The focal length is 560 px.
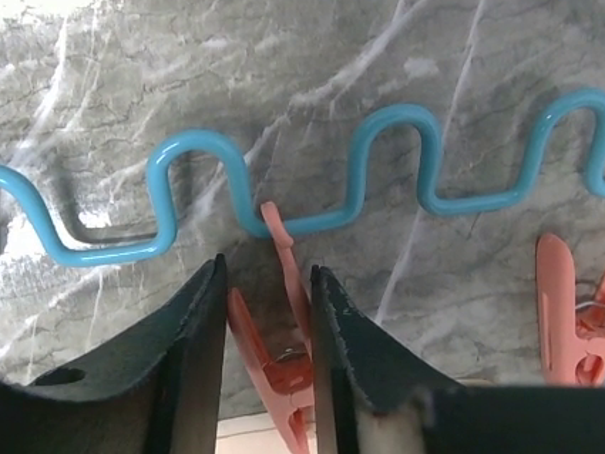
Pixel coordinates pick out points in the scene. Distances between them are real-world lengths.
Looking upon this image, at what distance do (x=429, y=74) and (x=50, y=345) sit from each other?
4.98 inches

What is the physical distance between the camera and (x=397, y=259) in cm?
16.2

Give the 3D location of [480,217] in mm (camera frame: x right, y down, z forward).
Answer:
(51, -3, 161)

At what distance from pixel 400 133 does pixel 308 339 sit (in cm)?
6.4

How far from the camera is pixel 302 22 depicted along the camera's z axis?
0.437ft

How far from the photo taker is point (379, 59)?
0.14m

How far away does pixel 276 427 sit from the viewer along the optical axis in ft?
0.53

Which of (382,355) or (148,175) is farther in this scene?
(148,175)

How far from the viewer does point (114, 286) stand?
15.1 cm

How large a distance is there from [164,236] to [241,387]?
0.188 feet

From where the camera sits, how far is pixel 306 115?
0.14 metres

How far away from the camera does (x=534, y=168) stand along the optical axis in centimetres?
15.5

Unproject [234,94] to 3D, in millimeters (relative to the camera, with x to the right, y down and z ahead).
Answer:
(-17, -33, 137)

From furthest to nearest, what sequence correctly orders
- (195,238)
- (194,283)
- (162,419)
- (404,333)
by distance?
1. (404,333)
2. (195,238)
3. (194,283)
4. (162,419)

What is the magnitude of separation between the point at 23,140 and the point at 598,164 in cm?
15.3

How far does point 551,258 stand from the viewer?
0.16m

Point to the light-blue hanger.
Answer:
(402, 113)

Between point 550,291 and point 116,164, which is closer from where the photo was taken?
point 116,164
